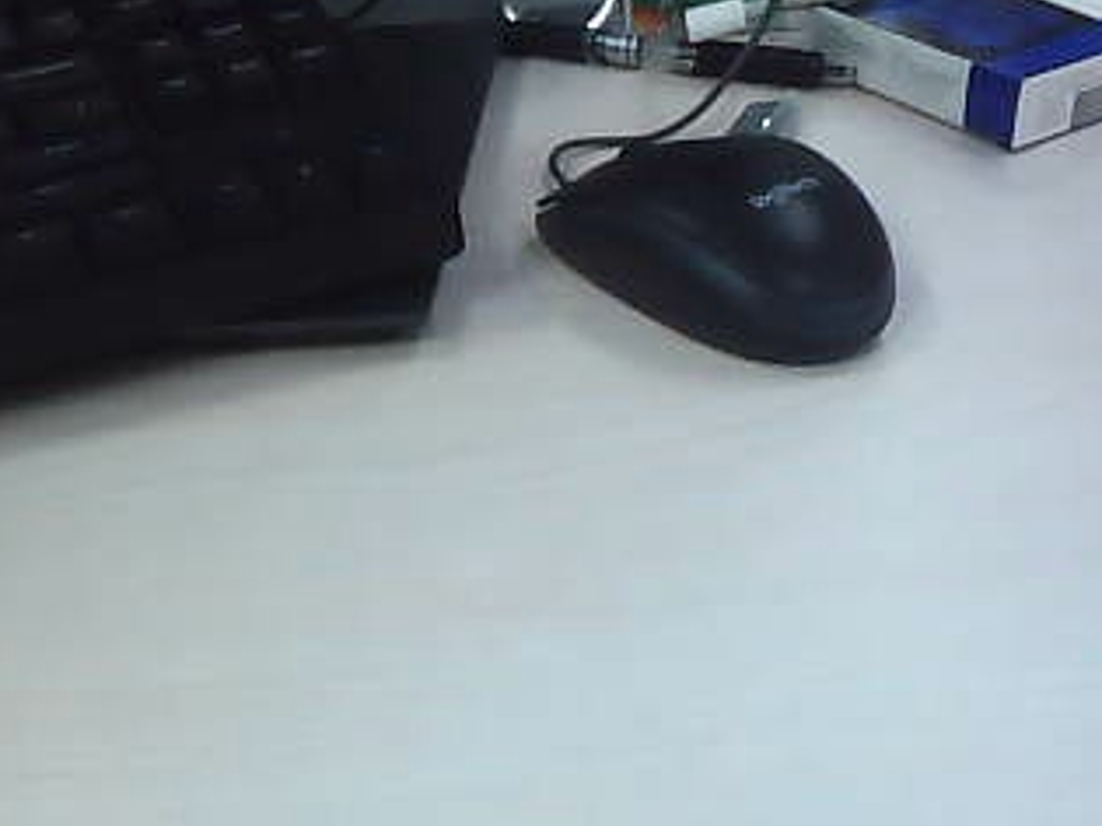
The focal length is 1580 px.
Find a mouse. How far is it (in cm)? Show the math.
Position in the image: (739, 243)
Opposite edges: (682, 329), (777, 138)
Apparent size = √((777 - 682)² + (329 - 138)²) = 213 px
True size ≈ 5.7 cm
Depth = focal length × true size / apparent size = 1580 × 5.7 / 213 = 42.3 cm
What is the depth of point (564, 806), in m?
0.282
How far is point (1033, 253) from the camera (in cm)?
43.1
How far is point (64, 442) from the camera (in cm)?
38.7
